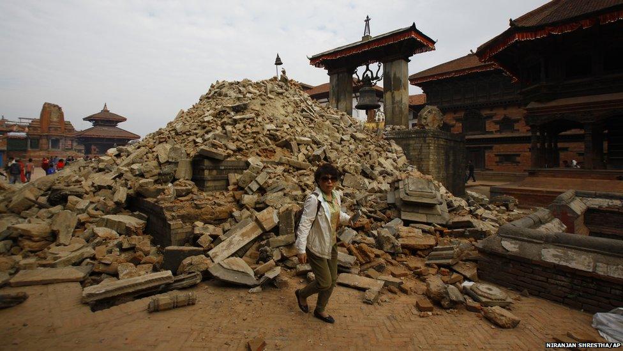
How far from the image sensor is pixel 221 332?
3289mm

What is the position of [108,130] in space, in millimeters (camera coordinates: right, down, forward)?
(-28259, -6319, 40438)

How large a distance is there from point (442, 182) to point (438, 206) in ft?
20.4

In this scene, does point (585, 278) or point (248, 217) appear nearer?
point (585, 278)

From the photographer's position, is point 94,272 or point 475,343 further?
point 94,272

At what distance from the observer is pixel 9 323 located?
3434 millimetres

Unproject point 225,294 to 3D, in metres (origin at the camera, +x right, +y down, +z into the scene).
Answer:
(-1.25, 1.73, 4.22)

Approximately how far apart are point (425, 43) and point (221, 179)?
1301cm

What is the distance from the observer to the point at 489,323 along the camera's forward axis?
3.54 metres

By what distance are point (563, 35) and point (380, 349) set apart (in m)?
14.2

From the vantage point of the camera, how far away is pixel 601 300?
3703 millimetres

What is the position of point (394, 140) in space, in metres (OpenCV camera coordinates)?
(3.85, -1.59, 13.40)

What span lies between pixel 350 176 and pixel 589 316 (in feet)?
19.3

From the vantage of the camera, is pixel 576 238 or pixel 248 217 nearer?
pixel 576 238

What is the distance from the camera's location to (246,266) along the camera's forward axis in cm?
466

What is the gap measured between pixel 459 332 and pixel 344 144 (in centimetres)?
875

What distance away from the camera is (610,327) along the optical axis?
10.8ft

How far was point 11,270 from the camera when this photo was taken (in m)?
4.81

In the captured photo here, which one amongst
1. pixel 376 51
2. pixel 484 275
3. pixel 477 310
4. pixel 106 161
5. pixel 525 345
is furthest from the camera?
pixel 376 51

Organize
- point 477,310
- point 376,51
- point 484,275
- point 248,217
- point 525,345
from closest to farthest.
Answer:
point 525,345
point 477,310
point 484,275
point 248,217
point 376,51

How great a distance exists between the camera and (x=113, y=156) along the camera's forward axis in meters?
9.51

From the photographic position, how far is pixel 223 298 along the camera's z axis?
162 inches

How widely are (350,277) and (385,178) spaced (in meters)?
5.85
